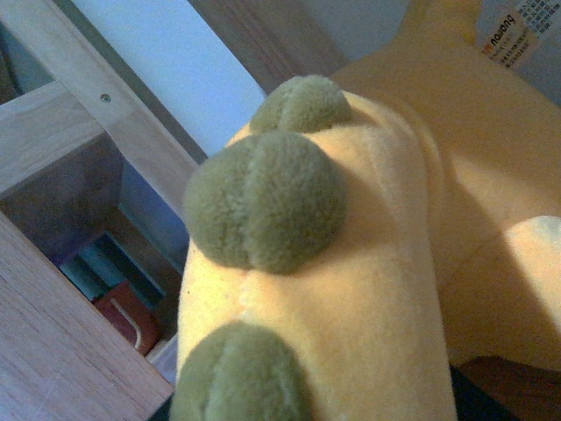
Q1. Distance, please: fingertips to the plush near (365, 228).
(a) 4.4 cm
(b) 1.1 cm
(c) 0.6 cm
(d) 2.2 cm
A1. (a)

